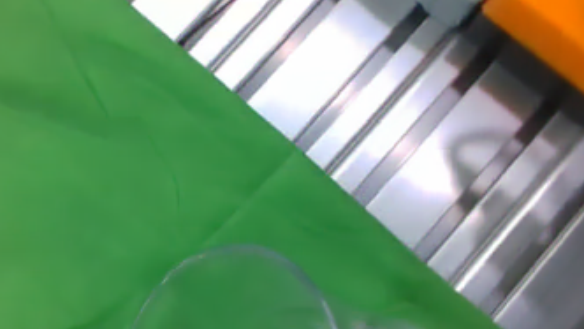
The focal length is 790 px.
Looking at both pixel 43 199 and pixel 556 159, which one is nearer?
pixel 43 199

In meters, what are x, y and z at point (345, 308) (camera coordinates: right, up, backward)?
(0.025, -0.069, -0.384)

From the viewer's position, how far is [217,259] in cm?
38.3

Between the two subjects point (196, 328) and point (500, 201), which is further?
point (500, 201)

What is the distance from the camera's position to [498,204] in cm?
40.1

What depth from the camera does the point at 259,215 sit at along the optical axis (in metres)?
0.39

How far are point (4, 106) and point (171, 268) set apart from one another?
0.380 ft

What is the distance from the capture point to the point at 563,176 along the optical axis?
40.6 centimetres

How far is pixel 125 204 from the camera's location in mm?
384

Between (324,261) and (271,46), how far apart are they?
4.39 inches

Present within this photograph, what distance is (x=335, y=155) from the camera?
399mm

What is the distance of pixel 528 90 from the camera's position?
0.41 meters

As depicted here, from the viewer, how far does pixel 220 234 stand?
0.39 m

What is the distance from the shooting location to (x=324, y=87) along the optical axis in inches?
15.90

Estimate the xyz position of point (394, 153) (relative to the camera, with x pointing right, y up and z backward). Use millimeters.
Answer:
(51, 5, -401)

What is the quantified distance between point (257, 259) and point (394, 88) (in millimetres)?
111

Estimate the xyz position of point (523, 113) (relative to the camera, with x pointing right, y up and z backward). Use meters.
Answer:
(0.115, 0.026, -0.409)

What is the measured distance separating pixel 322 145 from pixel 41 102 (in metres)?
0.14

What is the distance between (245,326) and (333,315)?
0.04m

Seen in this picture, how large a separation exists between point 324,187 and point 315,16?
8.9 cm
